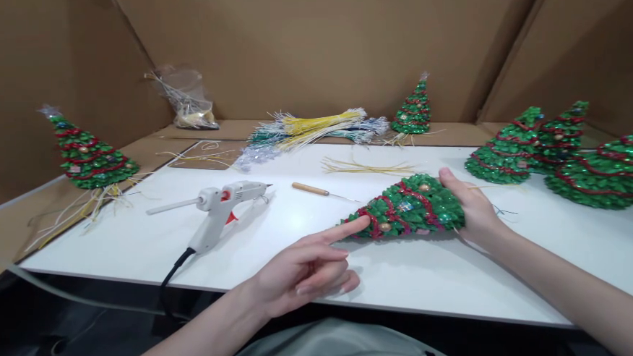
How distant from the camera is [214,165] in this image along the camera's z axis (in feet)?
1.633

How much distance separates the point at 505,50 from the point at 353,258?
26.34 inches

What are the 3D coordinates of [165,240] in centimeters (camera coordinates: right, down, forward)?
(-22.5, 12.1, 36.4)

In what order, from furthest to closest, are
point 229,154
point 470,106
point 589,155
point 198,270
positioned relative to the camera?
point 470,106
point 229,154
point 589,155
point 198,270

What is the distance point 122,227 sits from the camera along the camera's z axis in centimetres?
37.3

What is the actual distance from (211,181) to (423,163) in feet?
1.419

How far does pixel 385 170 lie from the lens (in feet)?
1.497

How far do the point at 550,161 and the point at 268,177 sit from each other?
0.528 metres

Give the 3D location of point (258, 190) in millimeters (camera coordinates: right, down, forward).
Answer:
(-90, 25, 359)

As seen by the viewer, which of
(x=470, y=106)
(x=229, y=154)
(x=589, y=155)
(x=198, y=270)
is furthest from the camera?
(x=470, y=106)

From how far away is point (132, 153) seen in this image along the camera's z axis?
0.548 metres

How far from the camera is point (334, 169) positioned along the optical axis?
1.530 ft

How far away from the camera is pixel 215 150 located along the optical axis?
552 mm

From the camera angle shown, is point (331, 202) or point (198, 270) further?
point (331, 202)

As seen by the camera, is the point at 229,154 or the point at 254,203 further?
the point at 229,154

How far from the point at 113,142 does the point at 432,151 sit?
792 mm

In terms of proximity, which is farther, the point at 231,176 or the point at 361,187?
the point at 231,176

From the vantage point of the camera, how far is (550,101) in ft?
1.727

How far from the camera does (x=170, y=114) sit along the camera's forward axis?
2.269ft

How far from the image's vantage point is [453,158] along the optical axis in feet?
1.587

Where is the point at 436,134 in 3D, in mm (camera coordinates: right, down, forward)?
(318, -153, 579)

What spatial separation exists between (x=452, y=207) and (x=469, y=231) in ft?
0.142

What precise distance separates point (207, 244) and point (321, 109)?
2.407 ft
